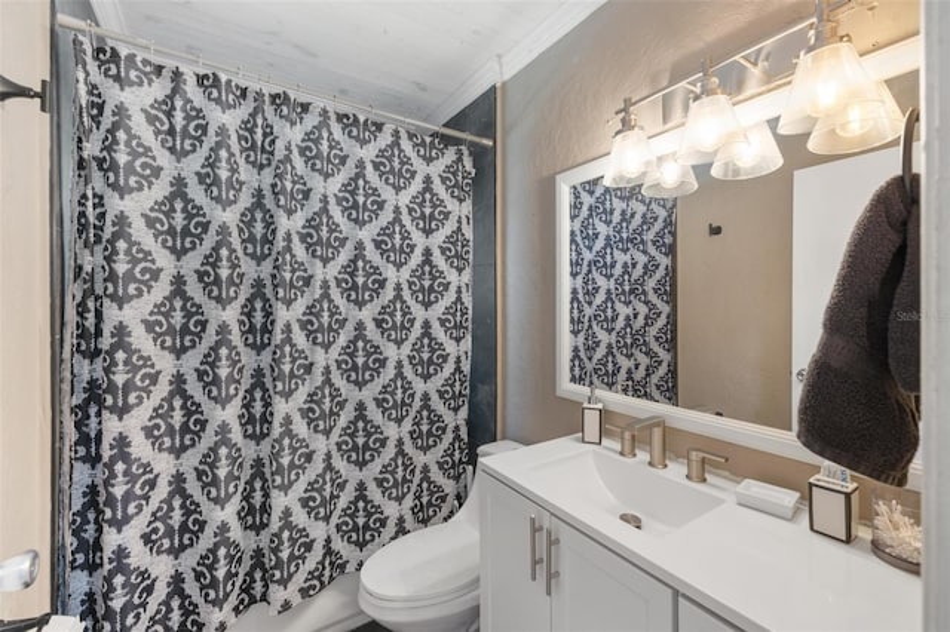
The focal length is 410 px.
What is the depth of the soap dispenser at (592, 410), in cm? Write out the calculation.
Edge pixels: (592, 384), (592, 444)
Physical span ≈ 20.1 cm
Apparent span = 444 - 384 = 60 px
Depth = focal length × physical span / apparent span = 410 × 20.1 / 60 = 137.3 cm
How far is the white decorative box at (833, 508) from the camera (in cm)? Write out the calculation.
Edge pixels: (833, 478), (833, 539)
Physical span ≈ 12.2 cm
Apparent span = 539 - 478 = 61 px
Depth = focal length × physical span / apparent span = 410 × 12.2 / 61 = 82.0 cm
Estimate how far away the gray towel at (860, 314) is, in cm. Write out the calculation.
Edge pixels: (893, 176), (893, 486)
Physical span ≈ 39.9 cm
Apparent span = 486 - 176 = 310 px
Depth = focal length × physical span / apparent span = 410 × 39.9 / 310 = 52.8 cm
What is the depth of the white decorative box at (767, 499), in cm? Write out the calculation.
Edge pixels: (736, 487), (798, 508)
Physical span ≈ 14.6 cm
Apparent span = √((798 - 736)² + (508 - 487)²) = 65 px
Depth = focal length × physical span / apparent span = 410 × 14.6 / 65 = 92.1 cm
